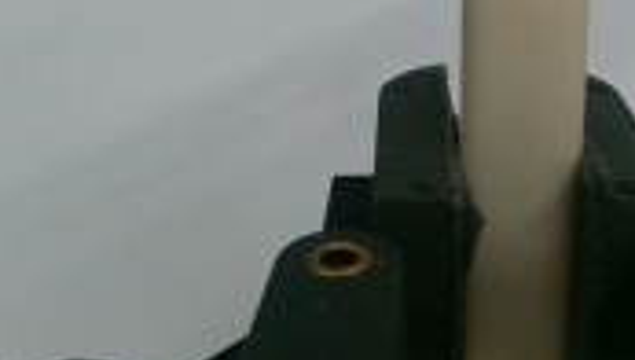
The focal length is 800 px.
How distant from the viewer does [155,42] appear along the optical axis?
29.2 cm

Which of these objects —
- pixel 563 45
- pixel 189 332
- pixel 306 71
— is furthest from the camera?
pixel 306 71

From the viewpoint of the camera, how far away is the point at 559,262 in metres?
0.082

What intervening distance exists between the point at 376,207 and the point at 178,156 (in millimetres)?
184

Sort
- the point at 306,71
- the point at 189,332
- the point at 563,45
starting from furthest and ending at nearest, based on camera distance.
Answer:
the point at 306,71, the point at 189,332, the point at 563,45

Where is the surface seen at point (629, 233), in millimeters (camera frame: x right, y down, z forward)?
(30, 5, 74)

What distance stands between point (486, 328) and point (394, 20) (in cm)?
20.6

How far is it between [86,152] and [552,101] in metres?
0.209

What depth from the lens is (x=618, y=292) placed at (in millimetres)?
76

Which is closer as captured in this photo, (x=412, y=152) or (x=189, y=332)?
(x=412, y=152)

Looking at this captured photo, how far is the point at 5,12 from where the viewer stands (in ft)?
1.040

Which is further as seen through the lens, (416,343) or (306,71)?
(306,71)

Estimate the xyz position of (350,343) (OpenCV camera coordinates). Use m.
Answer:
(0.003, 0.012, 0.064)

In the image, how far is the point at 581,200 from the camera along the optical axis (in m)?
0.079

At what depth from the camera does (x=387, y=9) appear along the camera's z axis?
0.282m

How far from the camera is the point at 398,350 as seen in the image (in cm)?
6.3

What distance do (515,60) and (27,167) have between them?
0.217m

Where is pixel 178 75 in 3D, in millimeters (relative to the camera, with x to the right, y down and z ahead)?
(-47, -36, 279)

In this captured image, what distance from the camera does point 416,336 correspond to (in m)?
0.082

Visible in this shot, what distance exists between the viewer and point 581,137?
8.5 centimetres

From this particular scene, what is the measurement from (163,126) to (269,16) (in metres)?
0.058
